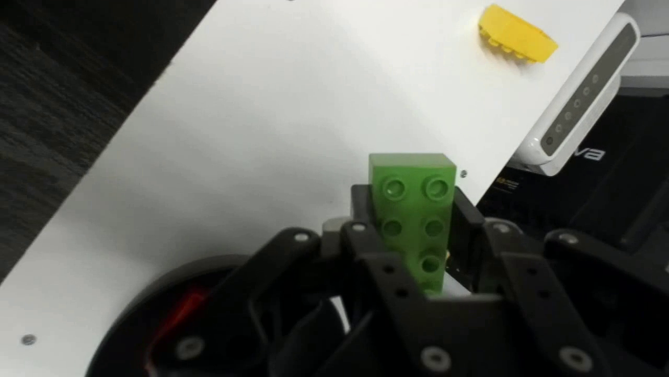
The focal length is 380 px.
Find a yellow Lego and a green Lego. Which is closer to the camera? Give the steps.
Yellow Lego: at (509, 33), depth ≈ 32.5 cm
Green Lego: at (412, 177), depth ≈ 14.6 cm
Comparison: 14.6 < 32.5
Closer to the camera: green Lego
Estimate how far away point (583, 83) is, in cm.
86.9
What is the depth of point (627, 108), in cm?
104.0
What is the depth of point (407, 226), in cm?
15.2
